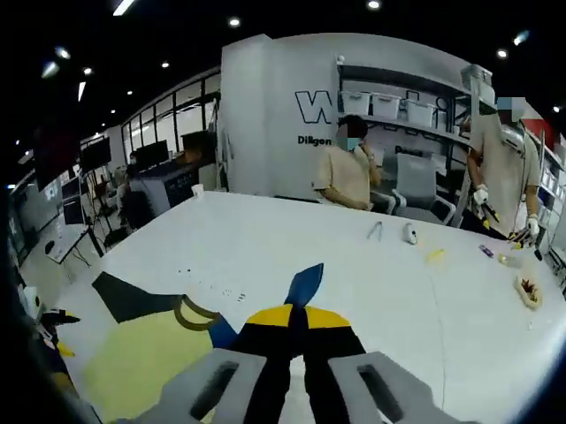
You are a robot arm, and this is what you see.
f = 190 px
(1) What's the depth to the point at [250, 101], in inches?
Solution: The camera is 82.2 in from the point at [250, 101].
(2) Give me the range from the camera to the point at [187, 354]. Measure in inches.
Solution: 10.2 in from the camera.
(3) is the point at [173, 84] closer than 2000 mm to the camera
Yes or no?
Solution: no
